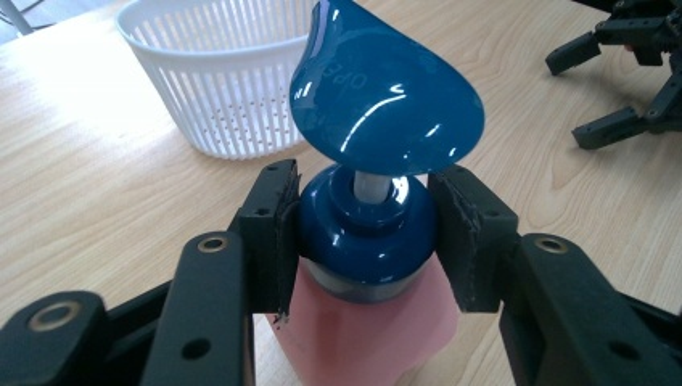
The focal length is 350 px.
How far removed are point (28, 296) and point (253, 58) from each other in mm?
196

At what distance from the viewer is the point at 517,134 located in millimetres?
291

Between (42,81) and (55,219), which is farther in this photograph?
(42,81)

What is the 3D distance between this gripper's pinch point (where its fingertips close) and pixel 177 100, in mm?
171

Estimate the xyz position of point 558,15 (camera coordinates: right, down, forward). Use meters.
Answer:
(0.251, -0.205, 0.398)

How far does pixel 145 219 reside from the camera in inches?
9.44

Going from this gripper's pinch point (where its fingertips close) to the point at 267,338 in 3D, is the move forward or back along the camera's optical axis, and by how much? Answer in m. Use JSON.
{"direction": "forward", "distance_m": 0.085}

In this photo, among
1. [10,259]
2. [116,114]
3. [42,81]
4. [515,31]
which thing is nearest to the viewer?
[10,259]

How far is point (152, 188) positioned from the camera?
25.5 centimetres

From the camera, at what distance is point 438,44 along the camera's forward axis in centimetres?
36.4

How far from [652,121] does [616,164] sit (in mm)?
46

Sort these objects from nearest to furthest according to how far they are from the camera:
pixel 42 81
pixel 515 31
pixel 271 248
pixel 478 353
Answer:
pixel 271 248
pixel 478 353
pixel 42 81
pixel 515 31

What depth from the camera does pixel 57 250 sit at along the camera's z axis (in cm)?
22.6

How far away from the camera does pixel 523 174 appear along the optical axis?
266mm

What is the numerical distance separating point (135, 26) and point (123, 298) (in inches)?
6.89

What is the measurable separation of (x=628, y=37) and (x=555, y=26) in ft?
0.380

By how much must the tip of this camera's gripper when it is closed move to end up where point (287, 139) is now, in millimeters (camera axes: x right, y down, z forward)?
(-50, -42, 150)

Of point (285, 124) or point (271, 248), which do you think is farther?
point (285, 124)

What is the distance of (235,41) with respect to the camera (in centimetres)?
27.9

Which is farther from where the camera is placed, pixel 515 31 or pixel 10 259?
pixel 515 31

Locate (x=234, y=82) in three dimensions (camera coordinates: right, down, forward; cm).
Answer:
(-6.3, -6.5, 20.6)

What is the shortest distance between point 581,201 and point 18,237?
1.282 feet

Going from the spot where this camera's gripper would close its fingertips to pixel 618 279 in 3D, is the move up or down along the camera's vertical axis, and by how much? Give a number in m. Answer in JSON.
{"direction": "down", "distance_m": 0.052}

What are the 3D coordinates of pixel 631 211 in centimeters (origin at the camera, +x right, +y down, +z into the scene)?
(20.8, 1.3, 24.8)

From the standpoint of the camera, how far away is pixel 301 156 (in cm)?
27.2

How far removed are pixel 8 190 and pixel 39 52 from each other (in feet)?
0.605

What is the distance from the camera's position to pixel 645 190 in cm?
25.9
